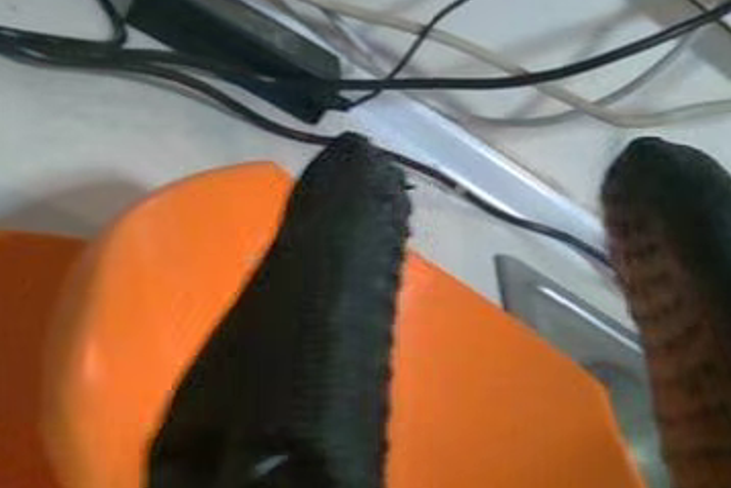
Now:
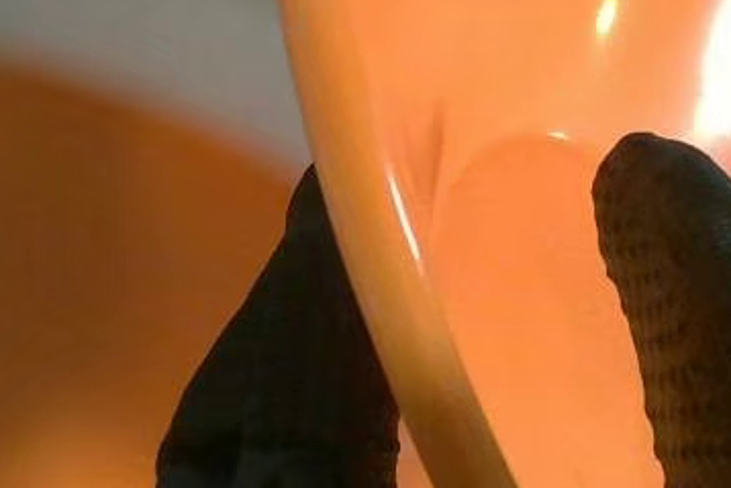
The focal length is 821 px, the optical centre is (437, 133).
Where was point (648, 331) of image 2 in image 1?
on the gripper
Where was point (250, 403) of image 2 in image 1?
on the gripper
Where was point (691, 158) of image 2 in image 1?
on the gripper
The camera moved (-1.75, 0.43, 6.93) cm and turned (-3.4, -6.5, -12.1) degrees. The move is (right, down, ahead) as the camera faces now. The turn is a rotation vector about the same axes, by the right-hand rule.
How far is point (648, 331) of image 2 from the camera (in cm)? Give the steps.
Same point in image 1: it moves with the camera, so can't triangulate
Depth by eye ≈ 8.0 cm
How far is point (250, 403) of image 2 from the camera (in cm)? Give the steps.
Same point in image 1: it moves with the camera, so can't triangulate
Depth by eye ≈ 6.0 cm
